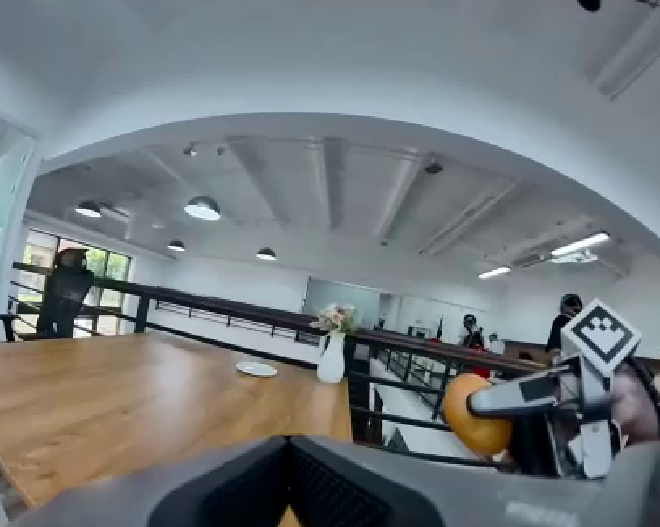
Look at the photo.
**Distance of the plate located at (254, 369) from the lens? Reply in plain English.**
Relative to the camera, the plate located at (254, 369) sits at a depth of 0.81 meters.

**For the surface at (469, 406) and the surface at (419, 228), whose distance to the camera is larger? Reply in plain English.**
From the camera's viewpoint, the farther of the surface at (469, 406) and the surface at (419, 228) is the surface at (419, 228).

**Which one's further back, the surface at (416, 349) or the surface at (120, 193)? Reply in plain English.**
Of the surface at (416, 349) and the surface at (120, 193), the more distant from the viewpoint is the surface at (120, 193).

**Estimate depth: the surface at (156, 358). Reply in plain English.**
The surface at (156, 358) lies at roughly 0.66 meters from the camera.

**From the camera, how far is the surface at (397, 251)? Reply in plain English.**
The camera is separated from the surface at (397, 251) by 6.46 meters.

